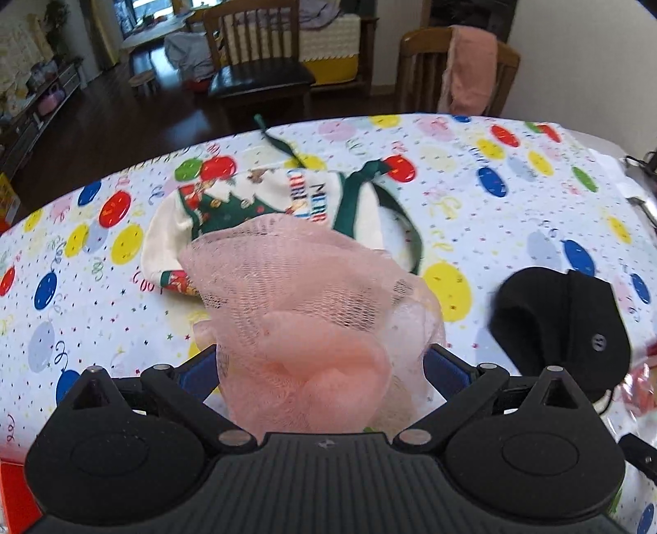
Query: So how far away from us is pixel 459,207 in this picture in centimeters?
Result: 27 cm
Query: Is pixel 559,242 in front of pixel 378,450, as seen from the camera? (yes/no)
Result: No
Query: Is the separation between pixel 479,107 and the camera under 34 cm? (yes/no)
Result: No
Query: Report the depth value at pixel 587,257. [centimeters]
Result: 24 cm
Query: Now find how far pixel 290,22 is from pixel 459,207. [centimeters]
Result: 138 cm
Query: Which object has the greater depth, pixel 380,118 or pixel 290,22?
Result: Pixel 290,22
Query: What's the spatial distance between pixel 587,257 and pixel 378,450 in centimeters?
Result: 33 cm
